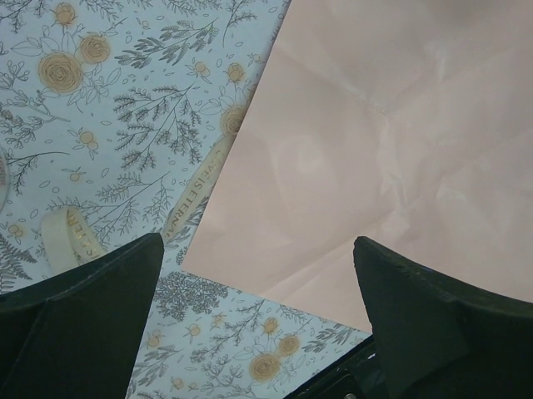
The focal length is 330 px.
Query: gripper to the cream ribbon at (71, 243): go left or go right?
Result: left
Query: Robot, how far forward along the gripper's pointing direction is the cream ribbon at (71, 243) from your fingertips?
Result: ~9.3 centimetres
